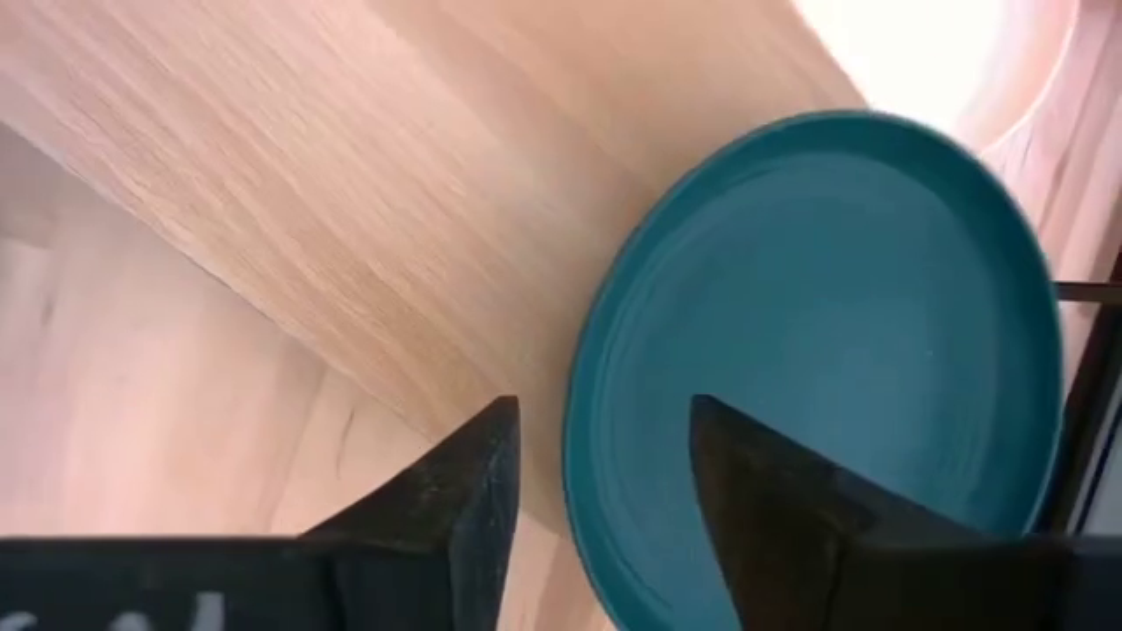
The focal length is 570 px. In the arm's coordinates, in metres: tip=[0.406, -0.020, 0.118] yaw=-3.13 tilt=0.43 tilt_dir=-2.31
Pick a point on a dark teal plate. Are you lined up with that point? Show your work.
Dark teal plate: pixel (828, 295)
Spot straight below the gripper: (518, 361)
Offset right in the image ≈ 0.104 m
Offset up in the image ≈ 0.022 m
Image right, in the arm's axes = (cos(yaw), sin(yaw)) = (cos(-3.13), sin(-3.13)) = (-1.000, -0.012)
Image up, in the arm's axes = (-sin(yaw), cos(yaw)) = (0.012, -1.000)
Move = offset right × image right + offset up × image up = 0.104 × (-1.000, -0.012) + 0.022 × (0.012, -1.000) = (-0.104, -0.023) m
New position = tip + move = (0.406, -0.020) + (-0.104, -0.023) = (0.302, -0.043) m
Distance to move = √((-0.104)² + (-0.023)²) = 0.107 m
Lined up (within 0.02 m)? 0.107 ≥ 0.02, so no
